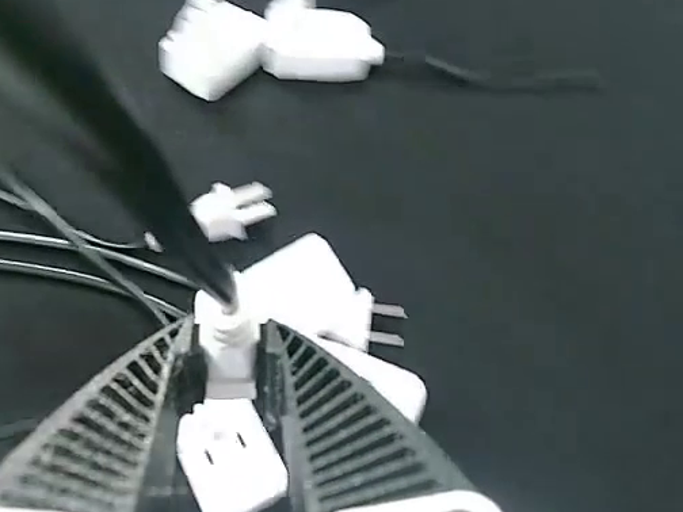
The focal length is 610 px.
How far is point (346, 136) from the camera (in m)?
0.284
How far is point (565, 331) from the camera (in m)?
0.250
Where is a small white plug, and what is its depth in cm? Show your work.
Position in the image: (233, 466)
Edges: (187, 480), (269, 436)
Size in the image = √((269 − 187)² + (480 − 436)²) = 93 px
Actual size ≈ 2.9 cm
Depth = focal length × actual size / size in the image = 610 × 2.9 / 93 = 19.0 cm
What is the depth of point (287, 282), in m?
0.228
